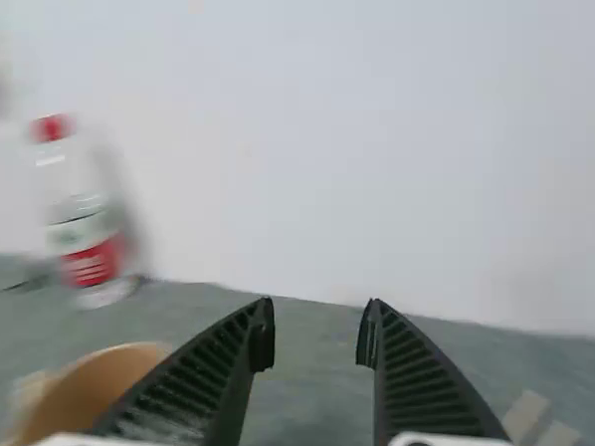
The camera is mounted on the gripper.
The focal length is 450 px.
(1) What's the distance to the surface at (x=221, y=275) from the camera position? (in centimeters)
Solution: 60.5 centimeters
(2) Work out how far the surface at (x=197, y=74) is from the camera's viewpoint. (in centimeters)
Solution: 47.2 centimeters
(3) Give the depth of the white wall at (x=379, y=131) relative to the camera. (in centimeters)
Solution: 42.3 centimeters
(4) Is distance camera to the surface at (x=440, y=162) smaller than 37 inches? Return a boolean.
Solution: true
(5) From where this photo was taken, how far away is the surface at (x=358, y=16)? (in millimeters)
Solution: 381 millimeters
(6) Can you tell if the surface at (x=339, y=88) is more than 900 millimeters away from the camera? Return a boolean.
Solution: false
